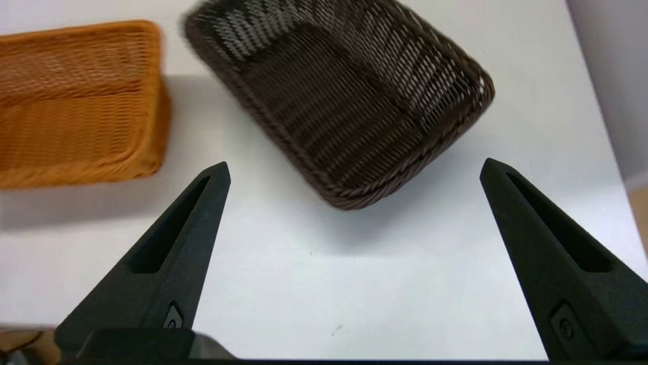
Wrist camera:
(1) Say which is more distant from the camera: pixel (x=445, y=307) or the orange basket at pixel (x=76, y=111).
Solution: The orange basket at pixel (x=76, y=111) lies farther out.
